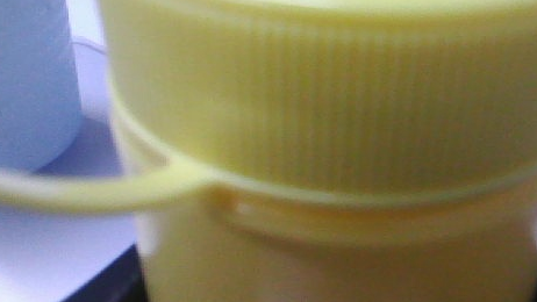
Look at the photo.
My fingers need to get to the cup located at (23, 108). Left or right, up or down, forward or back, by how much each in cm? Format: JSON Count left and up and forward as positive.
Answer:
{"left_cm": 10.6, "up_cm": 0.3, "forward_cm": 8.0}
